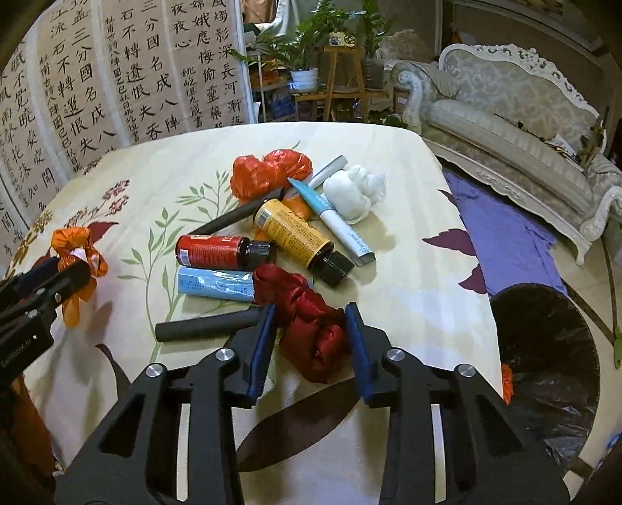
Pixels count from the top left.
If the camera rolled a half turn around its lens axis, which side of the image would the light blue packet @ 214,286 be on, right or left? right
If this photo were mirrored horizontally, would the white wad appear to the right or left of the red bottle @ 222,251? left
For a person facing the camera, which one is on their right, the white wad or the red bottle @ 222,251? the red bottle
